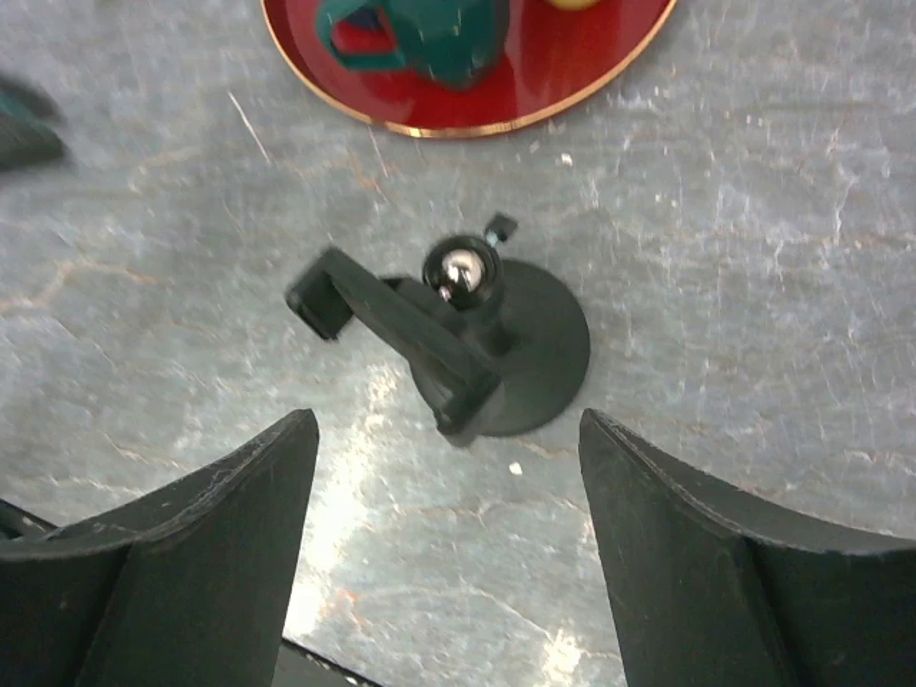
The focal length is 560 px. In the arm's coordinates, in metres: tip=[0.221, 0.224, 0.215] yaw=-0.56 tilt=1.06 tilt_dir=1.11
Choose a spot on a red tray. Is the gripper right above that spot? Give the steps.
Red tray: pixel (564, 56)
Spot straight below the gripper: (457, 425)
Error right in the image ≈ 0.047 m
Error up in the image ≈ 0.254 m
Image right, in the arm's axes = (cos(yaw), sin(yaw)) = (cos(-0.56), sin(-0.56)) = (0.847, -0.531)
Image up, in the arm's axes = (-sin(yaw), cos(yaw)) = (0.531, 0.847)
Move = error right * image right + error up * image up = 0.047 * (0.847, -0.531) + 0.254 * (0.531, 0.847) = (0.175, 0.190) m
New position = tip + move = (0.221, 0.224) + (0.175, 0.190) = (0.396, 0.414) m
Length of the move = sqrt(0.175^2 + 0.190^2) = 0.258 m
Lined up (within 0.02 m)? 0.258 >= 0.02, so no
